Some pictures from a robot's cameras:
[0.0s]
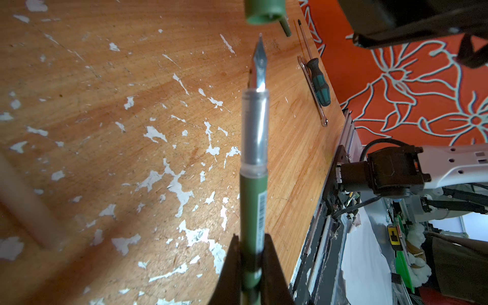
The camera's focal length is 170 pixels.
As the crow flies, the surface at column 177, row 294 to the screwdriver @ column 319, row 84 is 43cm.
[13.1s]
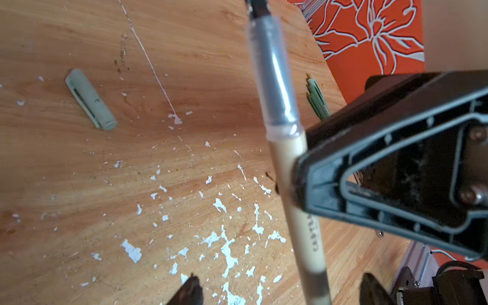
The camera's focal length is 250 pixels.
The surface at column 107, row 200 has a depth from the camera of 23cm.
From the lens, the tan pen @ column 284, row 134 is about 7cm away.
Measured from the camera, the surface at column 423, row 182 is 9cm away.
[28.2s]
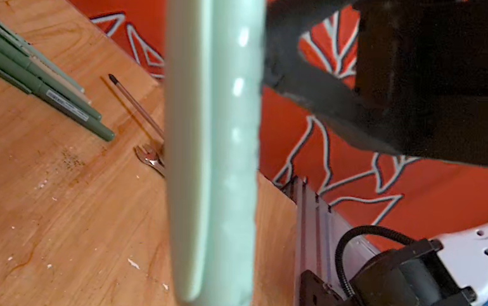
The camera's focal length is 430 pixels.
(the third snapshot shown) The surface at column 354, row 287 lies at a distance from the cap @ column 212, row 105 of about 38cm.
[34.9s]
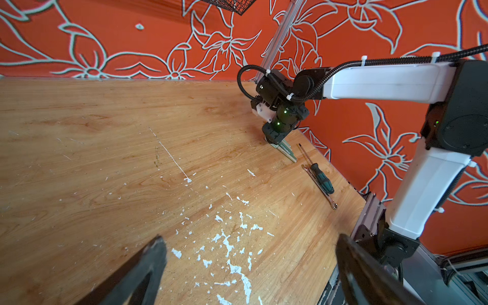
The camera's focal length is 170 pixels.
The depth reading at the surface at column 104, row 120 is 40cm.
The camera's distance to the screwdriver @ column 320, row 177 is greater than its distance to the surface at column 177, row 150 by 15cm.
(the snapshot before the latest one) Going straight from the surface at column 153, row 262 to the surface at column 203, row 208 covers 32cm.
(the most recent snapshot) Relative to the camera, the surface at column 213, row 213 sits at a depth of 37cm.
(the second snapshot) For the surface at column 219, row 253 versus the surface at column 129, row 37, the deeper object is the surface at column 129, row 37.
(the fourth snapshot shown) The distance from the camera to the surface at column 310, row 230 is 45cm.
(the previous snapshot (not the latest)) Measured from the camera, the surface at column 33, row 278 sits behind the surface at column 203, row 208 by 21cm.
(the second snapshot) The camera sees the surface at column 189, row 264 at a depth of 25cm.
